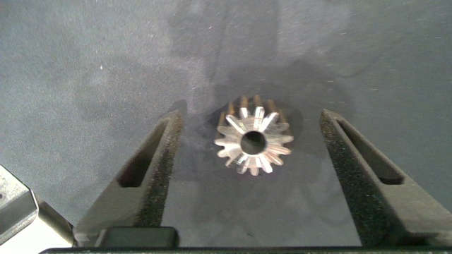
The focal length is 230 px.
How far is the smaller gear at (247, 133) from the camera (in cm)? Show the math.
Actual size ≈ 3.8 cm
Opposite edges: (218, 128), (287, 142)
Apparent size = √((287 − 218)² + (142 − 128)²) = 70 px
Depth = focal length × actual size ÷ apparent size = 230 × 3.8 ÷ 70 = 12.5 cm
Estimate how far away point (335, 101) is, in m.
0.139
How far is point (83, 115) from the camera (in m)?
0.150
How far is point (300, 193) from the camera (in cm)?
16.8
